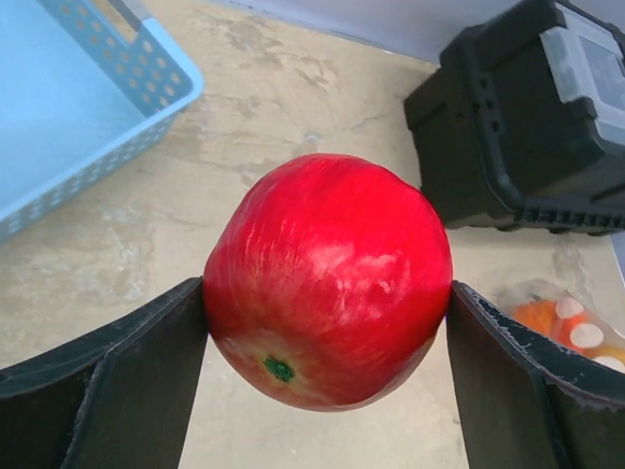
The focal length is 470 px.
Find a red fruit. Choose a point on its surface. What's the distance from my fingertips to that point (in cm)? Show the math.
Where the fingertips would meet: pixel (328, 289), depth ≈ 14.8 cm
Red fruit: pixel (327, 278), depth ≈ 11.5 cm
Forward = object depth − fingertip depth = 11.5 − 14.8 = -3.3 cm
Right of the fingertips ≈ 0.1 cm
Down from the fingertips ≈ -0.8 cm
Straight-line distance = √(forward² + right² + down²) = √((-3.3)² + 0.1² + (-0.8)²) = 3.4 cm
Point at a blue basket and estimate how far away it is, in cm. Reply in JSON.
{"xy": [39, 98], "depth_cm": 34.6}
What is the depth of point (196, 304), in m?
0.128
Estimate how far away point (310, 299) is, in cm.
11.4
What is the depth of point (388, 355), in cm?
12.0
